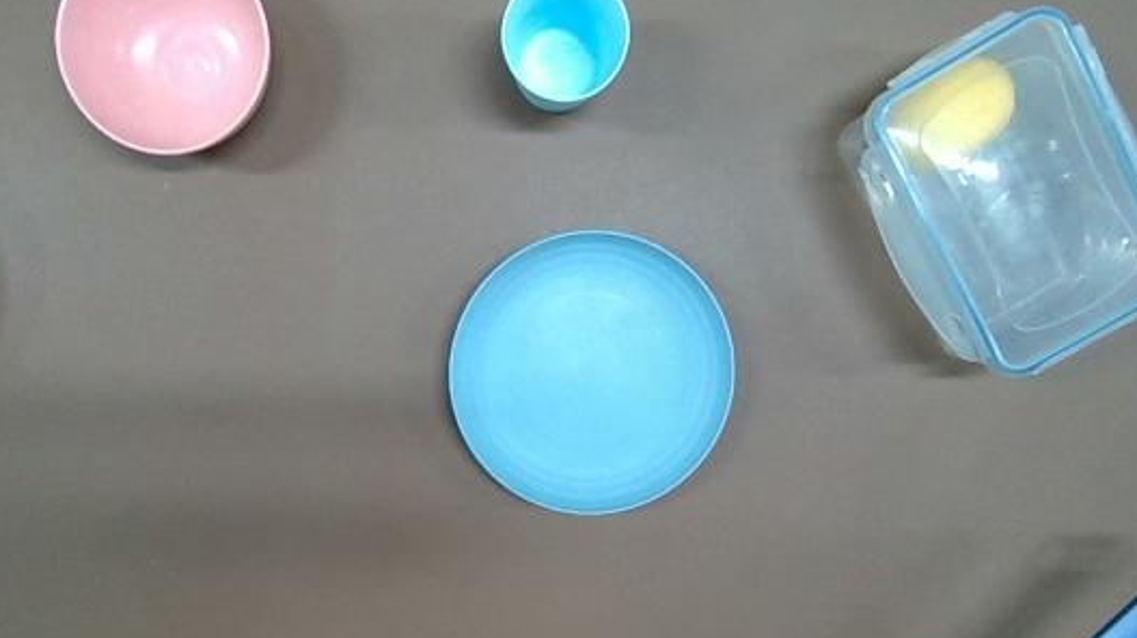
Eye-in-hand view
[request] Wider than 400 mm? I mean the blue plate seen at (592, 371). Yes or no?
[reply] no
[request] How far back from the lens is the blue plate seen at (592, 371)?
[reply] About 602 mm from the camera.
